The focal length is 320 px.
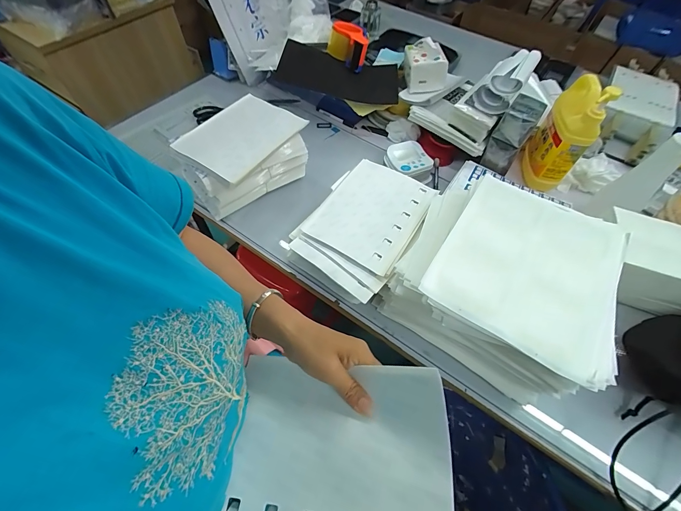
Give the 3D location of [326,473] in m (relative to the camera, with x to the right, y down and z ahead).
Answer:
(-0.013, 0.205, 0.300)

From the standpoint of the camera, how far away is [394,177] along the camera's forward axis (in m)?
0.647

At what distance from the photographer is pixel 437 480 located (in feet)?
0.892

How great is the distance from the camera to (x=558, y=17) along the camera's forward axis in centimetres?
185.8

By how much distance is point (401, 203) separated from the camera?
0.611 m

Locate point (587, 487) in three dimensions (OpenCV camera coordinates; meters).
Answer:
(0.763, 0.716, 0.990)

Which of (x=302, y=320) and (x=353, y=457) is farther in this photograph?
(x=302, y=320)

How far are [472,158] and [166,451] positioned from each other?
0.758 meters

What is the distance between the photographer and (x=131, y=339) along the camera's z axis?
0.686 ft

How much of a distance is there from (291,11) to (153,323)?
0.992 m

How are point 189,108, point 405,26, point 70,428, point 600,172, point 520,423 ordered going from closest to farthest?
point 70,428
point 520,423
point 600,172
point 189,108
point 405,26

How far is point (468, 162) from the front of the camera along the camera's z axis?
72.9 centimetres

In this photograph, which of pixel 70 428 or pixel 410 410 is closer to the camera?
pixel 70 428

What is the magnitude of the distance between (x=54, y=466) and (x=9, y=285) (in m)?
0.094

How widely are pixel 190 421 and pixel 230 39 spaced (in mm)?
931

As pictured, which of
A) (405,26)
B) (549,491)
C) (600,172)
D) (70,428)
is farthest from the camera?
(405,26)

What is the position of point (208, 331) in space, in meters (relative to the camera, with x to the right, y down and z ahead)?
(-0.105, 0.061, 0.256)

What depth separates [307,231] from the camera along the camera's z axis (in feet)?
1.860

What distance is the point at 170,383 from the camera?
22.5 centimetres

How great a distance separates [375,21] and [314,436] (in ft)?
3.856

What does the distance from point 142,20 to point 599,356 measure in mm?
1641

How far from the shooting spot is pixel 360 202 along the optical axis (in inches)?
23.88

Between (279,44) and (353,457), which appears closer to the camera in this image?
(353,457)
